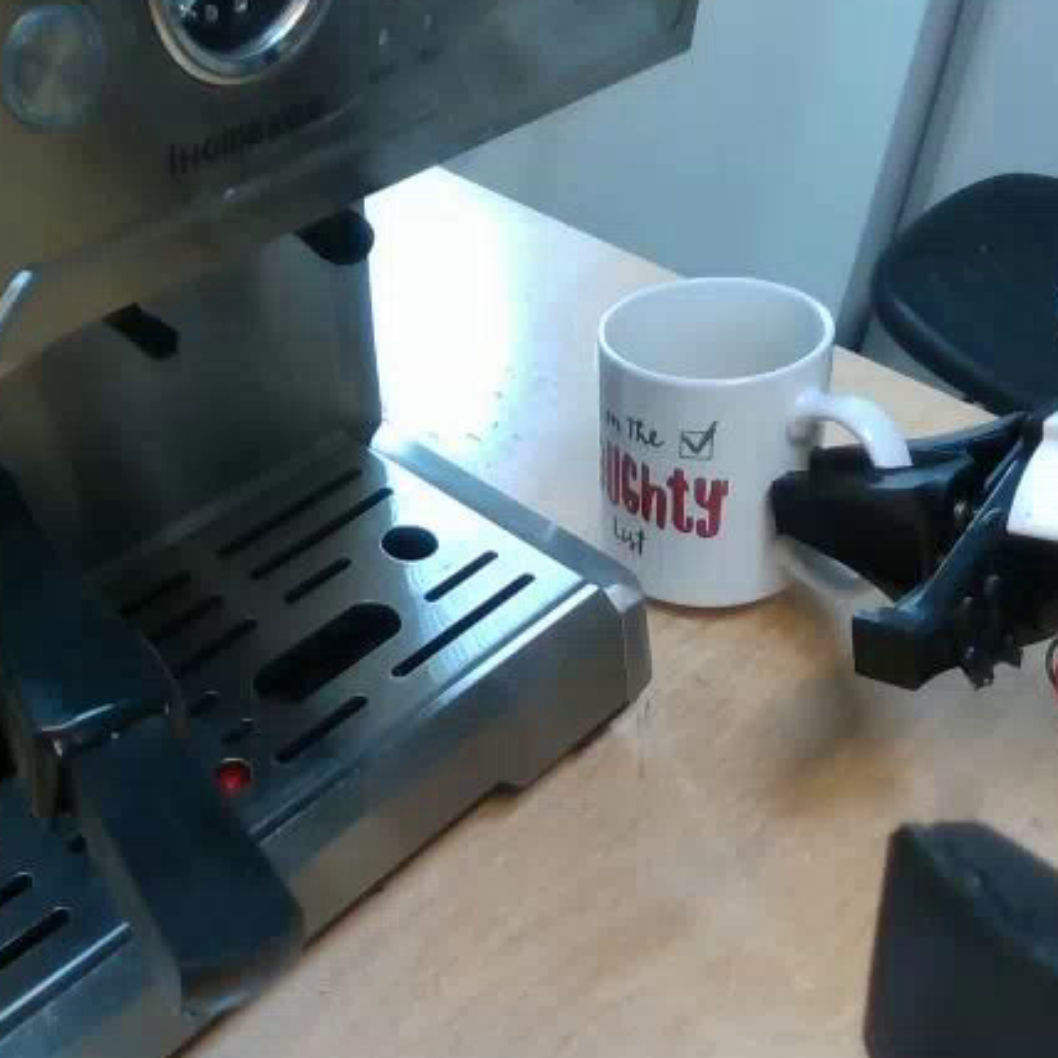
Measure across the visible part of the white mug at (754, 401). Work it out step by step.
Actual size ≈ 11.6 cm
Edge pixels: (754, 281), (754, 600)
Size in pixels = 600 - 281 = 319 px
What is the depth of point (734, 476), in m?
0.51
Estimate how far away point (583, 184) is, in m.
1.54
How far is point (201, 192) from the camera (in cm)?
27.2
